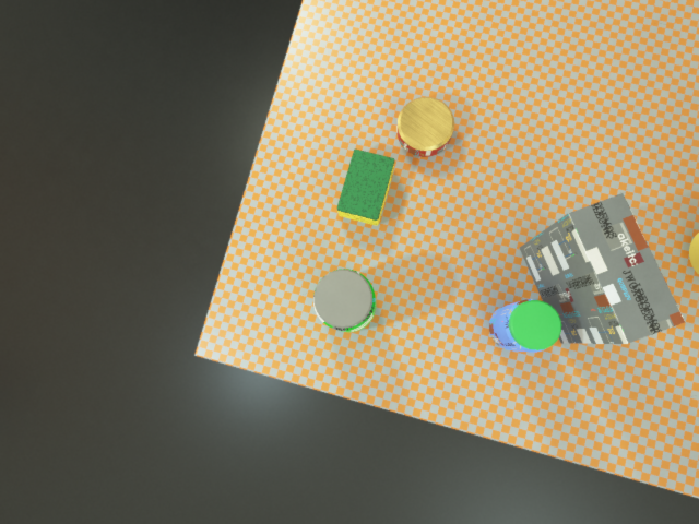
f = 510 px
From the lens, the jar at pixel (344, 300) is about 638 millimeters away.
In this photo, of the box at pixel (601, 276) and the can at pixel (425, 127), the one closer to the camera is the box.
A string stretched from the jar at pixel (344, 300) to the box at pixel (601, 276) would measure 293 millimeters.
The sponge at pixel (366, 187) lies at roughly 738 millimeters from the camera.
